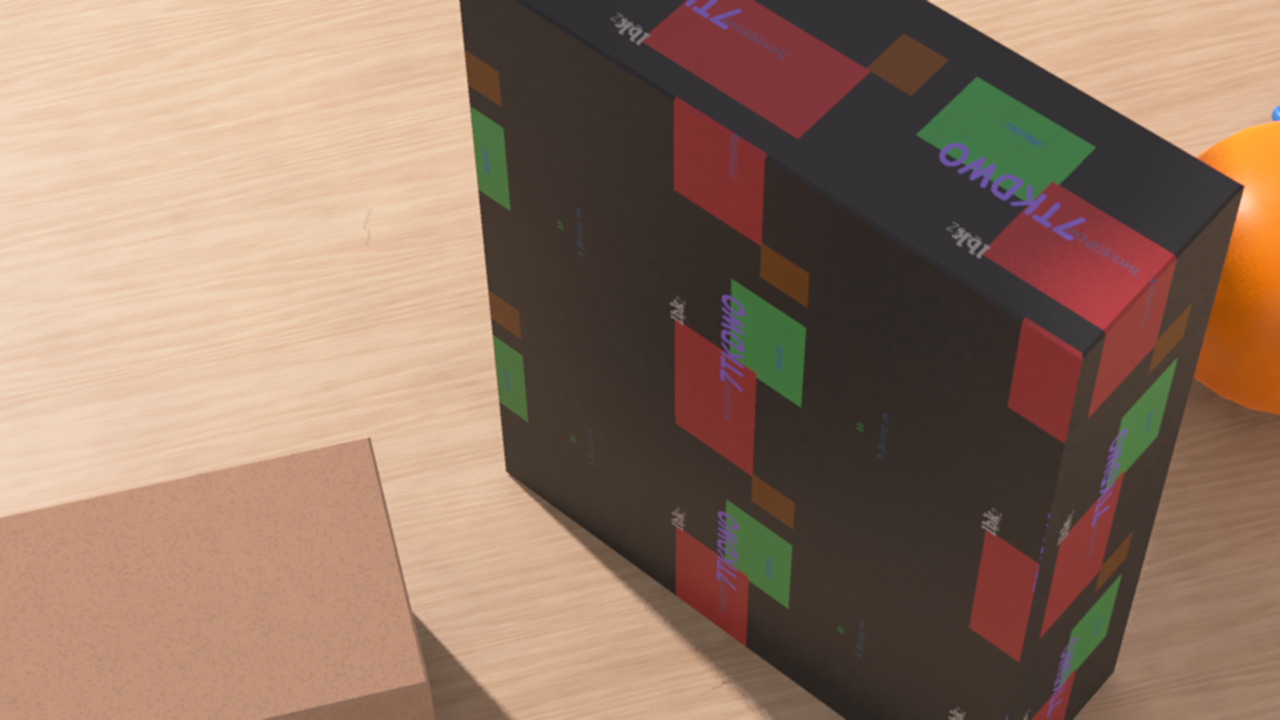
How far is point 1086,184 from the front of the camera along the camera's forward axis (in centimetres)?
53.9

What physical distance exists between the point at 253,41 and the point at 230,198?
0.07 metres

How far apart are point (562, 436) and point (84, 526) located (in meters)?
0.13

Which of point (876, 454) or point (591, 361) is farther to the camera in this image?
point (591, 361)

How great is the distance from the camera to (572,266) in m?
0.64

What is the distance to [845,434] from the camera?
1.958 ft

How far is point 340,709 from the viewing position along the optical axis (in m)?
0.61

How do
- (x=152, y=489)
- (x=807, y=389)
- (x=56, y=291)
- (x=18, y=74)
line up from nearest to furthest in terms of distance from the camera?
(x=807, y=389)
(x=152, y=489)
(x=56, y=291)
(x=18, y=74)

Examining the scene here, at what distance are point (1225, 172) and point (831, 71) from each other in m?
0.20

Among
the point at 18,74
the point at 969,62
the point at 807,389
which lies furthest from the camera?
the point at 18,74

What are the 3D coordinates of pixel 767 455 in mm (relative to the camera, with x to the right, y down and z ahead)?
(31, 23, 629)

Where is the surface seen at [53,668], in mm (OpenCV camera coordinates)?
(-139, 73, 620)

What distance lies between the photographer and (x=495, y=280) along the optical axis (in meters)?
0.67

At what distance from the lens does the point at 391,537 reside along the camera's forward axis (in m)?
0.64

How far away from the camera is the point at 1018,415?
0.54m

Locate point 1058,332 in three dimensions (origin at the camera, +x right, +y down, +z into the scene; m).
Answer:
(0.082, -0.005, 0.517)

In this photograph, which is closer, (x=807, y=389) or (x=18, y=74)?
(x=807, y=389)

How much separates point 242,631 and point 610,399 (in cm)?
11.1

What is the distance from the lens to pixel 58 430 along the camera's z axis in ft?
2.48

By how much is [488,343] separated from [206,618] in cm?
16.9

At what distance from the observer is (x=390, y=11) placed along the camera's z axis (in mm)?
851

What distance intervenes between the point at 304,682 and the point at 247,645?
0.02 meters
